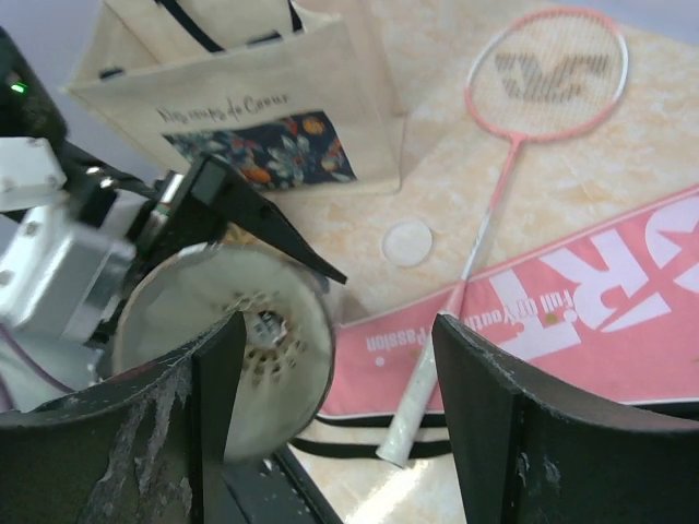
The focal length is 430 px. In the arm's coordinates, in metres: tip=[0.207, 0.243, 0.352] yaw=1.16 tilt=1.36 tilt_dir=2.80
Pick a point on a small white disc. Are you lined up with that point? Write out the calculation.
Small white disc: at (406, 245)
Spot straight below the gripper: (338, 323)
Offset right in the image: about -0.022 m, ignoring height (the point only appears right of the landing spot because of the viewpoint)
Offset up in the image: about 0.222 m
Image right, in the arm's axes = (cos(yaw), sin(yaw)) = (cos(1.16), sin(1.16)) = (0.399, 0.917)
Image up, in the arm's axes = (-sin(yaw), cos(yaw)) = (-0.917, 0.399)
Move = offset right * image right + offset up * image up = -0.022 * (0.399, 0.917) + 0.222 * (-0.917, 0.399) = (-0.212, 0.068) m
New position = tip + move = (0.207, 0.243) + (-0.212, 0.068) = (-0.005, 0.311) m
Distance to move = sqrt((-0.212)^2 + 0.068^2) = 0.223 m
Lined up (within 0.02 m)? 0.223 >= 0.02, so no
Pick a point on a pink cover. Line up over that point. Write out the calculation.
Pink cover: at (597, 306)
Spot straight below the gripper: (338, 323)
Offset right in the image: about 0.170 m
Offset up in the image: about 0.110 m
Image right, in the arm's axes = (cos(yaw), sin(yaw)) = (cos(1.16), sin(1.16)) = (0.399, 0.917)
Image up, in the arm's axes = (-sin(yaw), cos(yaw)) = (-0.917, 0.399)
Move = offset right * image right + offset up * image up = 0.170 * (0.399, 0.917) + 0.110 * (-0.917, 0.399) = (-0.033, 0.200) m
New position = tip + move = (0.207, 0.243) + (-0.033, 0.200) = (0.174, 0.443) m
Distance to move = sqrt((-0.033)^2 + 0.200^2) = 0.203 m
Already lined up (within 0.02 m)? 0.203 >= 0.02, so no
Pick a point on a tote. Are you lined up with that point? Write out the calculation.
Tote: at (297, 106)
Spot straight below the gripper: (338, 323)
Offset right in the image: about -0.108 m
Offset up in the image: about 0.321 m
Image right, in the arm's axes = (cos(yaw), sin(yaw)) = (cos(1.16), sin(1.16)) = (0.399, 0.917)
Image up, in the arm's axes = (-sin(yaw), cos(yaw)) = (-0.917, 0.399)
Move = offset right * image right + offset up * image up = -0.108 * (0.399, 0.917) + 0.321 * (-0.917, 0.399) = (-0.337, 0.029) m
New position = tip + move = (0.207, 0.243) + (-0.337, 0.029) = (-0.130, 0.272) m
Distance to move = sqrt((-0.337)^2 + 0.029^2) = 0.338 m
Lined up (within 0.02 m)? 0.338 >= 0.02, so no
